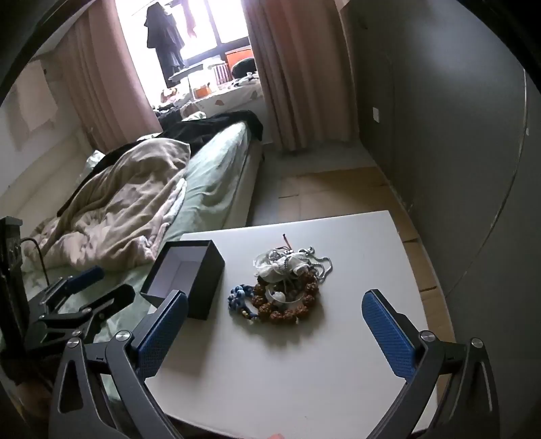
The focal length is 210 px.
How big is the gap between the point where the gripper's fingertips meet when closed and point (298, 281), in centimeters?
16.1

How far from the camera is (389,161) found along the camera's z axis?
1.00 m

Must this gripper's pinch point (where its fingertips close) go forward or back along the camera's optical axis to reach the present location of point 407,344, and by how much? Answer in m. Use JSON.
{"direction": "back", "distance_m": 0.071}

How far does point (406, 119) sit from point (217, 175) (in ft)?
2.75

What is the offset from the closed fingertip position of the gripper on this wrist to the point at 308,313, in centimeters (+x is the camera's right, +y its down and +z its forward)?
(4.5, 7.0, 12.7)

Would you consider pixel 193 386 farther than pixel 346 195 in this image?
No

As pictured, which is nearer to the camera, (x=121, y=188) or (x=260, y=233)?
(x=260, y=233)

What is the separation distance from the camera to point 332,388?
180 millimetres

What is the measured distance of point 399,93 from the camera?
0.65 meters

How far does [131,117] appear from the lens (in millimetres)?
1343

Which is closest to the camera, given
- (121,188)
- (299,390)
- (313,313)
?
(299,390)

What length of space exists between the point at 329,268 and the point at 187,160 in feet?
2.19

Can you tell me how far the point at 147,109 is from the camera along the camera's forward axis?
1339 mm

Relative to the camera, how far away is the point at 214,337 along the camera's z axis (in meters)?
0.26

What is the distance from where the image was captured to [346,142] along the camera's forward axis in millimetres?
1553

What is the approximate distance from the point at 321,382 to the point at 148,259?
1.352 ft

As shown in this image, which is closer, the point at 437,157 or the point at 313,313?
the point at 313,313

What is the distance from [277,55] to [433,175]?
121.4 cm

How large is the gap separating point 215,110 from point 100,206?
1.23 m

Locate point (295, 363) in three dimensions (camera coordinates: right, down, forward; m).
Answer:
(0.026, 0.157, 0.214)

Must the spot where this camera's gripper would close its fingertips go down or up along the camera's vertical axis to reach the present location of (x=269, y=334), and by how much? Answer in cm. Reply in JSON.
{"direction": "down", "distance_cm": 9.7}

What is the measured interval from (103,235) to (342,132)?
1609 mm

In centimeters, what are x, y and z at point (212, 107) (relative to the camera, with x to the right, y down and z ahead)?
(-49.8, -101.4, 142.0)

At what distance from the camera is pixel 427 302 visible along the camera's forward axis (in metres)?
0.57

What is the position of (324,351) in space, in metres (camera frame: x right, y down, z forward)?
(0.061, 0.143, 0.216)

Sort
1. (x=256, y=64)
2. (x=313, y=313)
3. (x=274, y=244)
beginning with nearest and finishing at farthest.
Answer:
(x=313, y=313) → (x=274, y=244) → (x=256, y=64)

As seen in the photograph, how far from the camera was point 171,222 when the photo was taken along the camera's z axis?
19.79 inches
